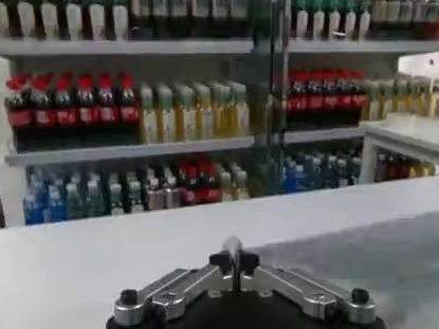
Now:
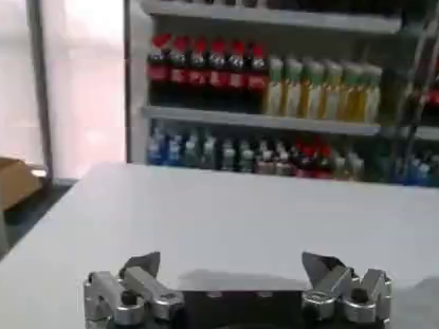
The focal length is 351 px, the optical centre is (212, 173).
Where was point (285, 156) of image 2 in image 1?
[172, 180]
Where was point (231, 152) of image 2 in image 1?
[117, 187]
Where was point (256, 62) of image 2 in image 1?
[126, 93]
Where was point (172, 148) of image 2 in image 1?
[52, 194]
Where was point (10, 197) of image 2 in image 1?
out of view
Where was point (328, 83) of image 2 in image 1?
[200, 104]
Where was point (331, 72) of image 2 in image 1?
[201, 94]
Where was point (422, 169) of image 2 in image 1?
[298, 170]
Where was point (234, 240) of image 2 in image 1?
[92, 298]
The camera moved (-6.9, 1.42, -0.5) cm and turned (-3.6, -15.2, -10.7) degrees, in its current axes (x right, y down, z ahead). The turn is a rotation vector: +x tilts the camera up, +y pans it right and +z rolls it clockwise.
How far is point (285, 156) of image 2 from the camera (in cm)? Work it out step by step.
In image 1: (172, 180)
Lens distortion: small
With the camera's turn undone = (172, 180) rotated by (3.6, 15.2, 10.7) degrees = (267, 159)
Shift in x = 267 − 285 = -18 px
Pixels from centre = 267 − 212 = 55 px
Depth = (focal length × move right − pixels from centre × move ahead) ÷ shift = (351 × (-6.9) − 55 × (-0.5)) ÷ (-18) = (-2421.9 − (-27.5)) ÷ (-18) = -2394.4 ÷ (-18) = 133.0 cm
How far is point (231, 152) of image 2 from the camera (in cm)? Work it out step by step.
In image 1: (117, 187)
Lens distortion: small
With the camera's turn undone = (117, 187) rotated by (3.6, 15.2, 10.7) degrees = (213, 156)
Shift in x = 213 − 231 = -18 px
Pixels from centre = 213 − 212 = 1 px
Depth = (focal length × move right − pixels from centre × move ahead) ÷ shift = (351 × (-6.9) − 1 × (-0.5)) ÷ (-18) = (-2421.9 − (-0.5)) ÷ (-18) = -2421.4 ÷ (-18) = 134.5 cm
